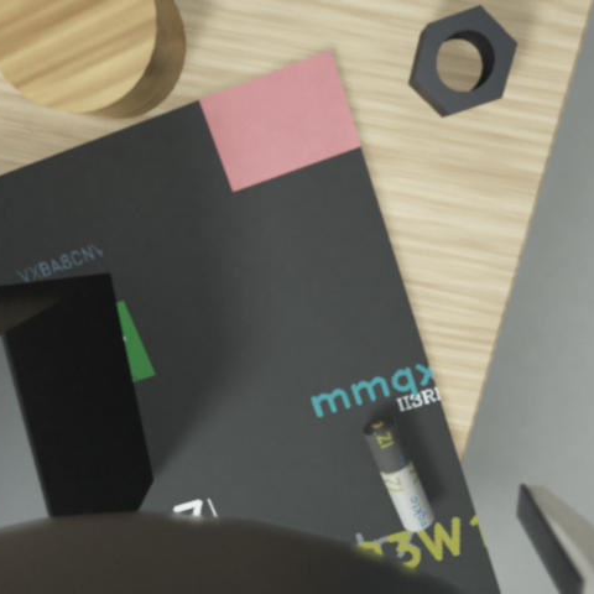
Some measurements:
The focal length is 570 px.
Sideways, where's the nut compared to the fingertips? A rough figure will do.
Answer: 7 cm to the right
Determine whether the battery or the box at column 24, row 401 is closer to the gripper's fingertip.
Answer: the box
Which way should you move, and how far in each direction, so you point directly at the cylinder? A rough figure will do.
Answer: 6 cm to the left and 9 cm up
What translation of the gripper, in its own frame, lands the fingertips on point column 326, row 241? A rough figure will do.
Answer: 2 cm to the right, 2 cm up and 14 cm forward
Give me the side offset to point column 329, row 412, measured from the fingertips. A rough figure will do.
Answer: 2 cm to the right
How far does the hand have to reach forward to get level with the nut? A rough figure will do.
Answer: 14 cm
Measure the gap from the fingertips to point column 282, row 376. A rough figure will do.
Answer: 15 cm
